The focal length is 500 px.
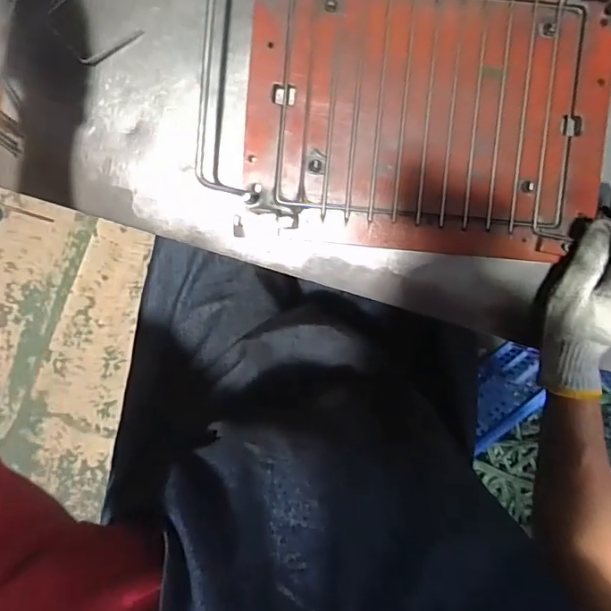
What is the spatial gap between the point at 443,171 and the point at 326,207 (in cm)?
10.4

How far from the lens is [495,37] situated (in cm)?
39.6

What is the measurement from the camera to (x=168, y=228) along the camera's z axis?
44.7 centimetres

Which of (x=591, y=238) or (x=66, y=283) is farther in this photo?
(x=66, y=283)

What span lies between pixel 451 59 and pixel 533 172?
0.117 metres

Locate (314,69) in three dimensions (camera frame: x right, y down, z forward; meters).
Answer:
(0.008, -0.197, 0.406)

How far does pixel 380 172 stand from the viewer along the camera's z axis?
41.7 centimetres

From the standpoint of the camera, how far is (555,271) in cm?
41.1

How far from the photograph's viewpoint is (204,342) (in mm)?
525

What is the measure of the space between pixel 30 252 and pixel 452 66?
1065 mm

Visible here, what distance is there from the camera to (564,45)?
0.392m

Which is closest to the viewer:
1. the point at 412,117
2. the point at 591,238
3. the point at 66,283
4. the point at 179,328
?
the point at 591,238

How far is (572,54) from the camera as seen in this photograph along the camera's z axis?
0.394 m

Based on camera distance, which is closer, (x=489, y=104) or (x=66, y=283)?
(x=489, y=104)

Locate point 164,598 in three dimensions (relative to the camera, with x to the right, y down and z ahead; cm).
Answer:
(-5.5, 11.5, 21.1)

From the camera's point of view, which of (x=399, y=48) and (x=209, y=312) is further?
(x=209, y=312)

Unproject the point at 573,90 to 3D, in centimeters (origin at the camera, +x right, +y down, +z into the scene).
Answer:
(22.5, -18.1, 39.8)

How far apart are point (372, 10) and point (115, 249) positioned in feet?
2.993

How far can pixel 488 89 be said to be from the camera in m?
0.401

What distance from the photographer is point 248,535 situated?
9.94 inches

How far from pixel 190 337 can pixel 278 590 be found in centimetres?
33.4

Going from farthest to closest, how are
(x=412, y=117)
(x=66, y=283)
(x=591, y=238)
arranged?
1. (x=66, y=283)
2. (x=412, y=117)
3. (x=591, y=238)

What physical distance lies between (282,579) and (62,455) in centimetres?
112.8
